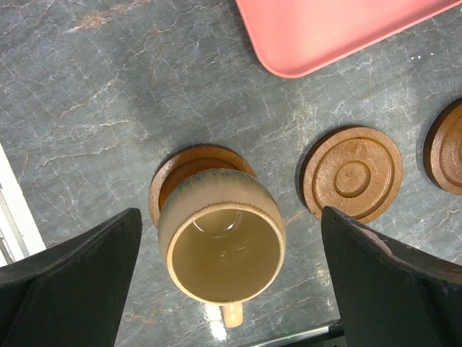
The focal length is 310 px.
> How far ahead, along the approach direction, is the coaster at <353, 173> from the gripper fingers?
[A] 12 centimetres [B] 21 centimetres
A
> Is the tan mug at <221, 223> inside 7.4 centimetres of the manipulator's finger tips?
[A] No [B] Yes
A
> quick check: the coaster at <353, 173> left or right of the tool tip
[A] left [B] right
B
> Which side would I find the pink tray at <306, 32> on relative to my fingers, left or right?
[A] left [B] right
B
